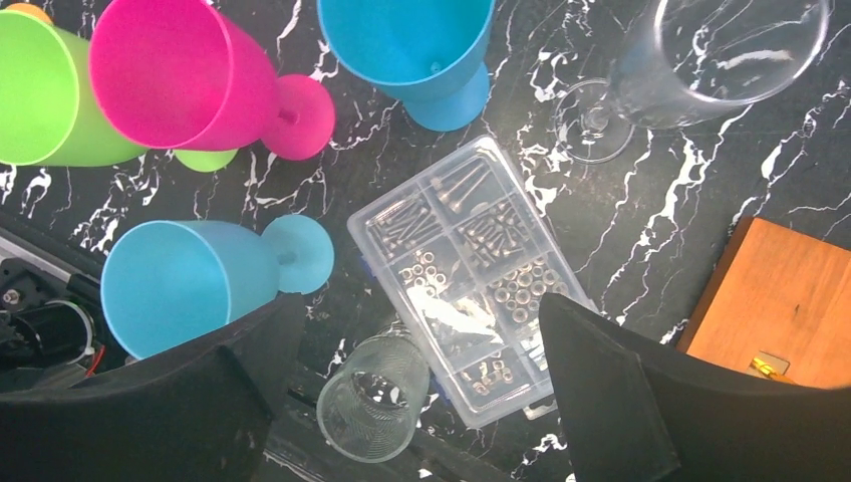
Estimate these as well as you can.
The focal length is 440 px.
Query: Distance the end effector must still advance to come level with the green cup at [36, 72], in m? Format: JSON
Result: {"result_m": 0.176}
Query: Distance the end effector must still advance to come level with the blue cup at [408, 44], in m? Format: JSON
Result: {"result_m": 0.212}
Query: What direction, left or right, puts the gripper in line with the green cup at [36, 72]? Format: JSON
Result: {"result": "left"}
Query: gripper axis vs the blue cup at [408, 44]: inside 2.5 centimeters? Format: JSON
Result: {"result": true}
